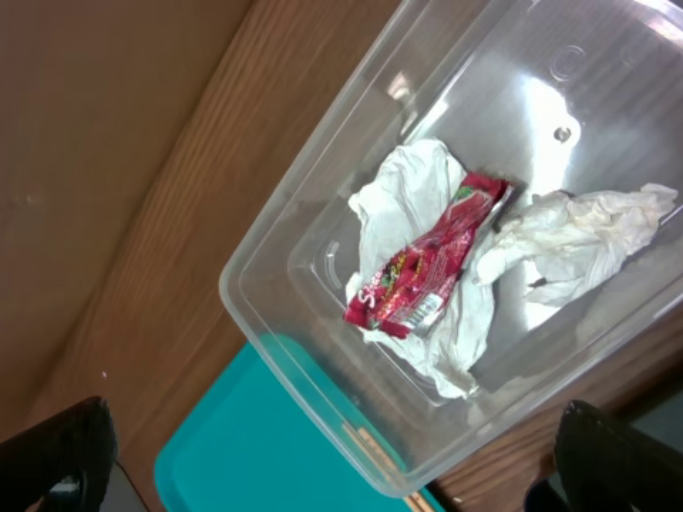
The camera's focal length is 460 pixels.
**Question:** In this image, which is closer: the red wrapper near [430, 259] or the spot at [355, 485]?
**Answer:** The red wrapper near [430, 259].

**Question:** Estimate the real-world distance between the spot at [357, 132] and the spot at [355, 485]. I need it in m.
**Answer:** 0.309 m.

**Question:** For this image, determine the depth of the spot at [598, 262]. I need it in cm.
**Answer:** 27.6 cm.

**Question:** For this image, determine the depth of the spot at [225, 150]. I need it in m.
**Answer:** 0.440 m.

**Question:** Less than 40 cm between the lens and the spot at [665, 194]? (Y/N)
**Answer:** Y.

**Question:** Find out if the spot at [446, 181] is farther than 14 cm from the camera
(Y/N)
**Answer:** Y.

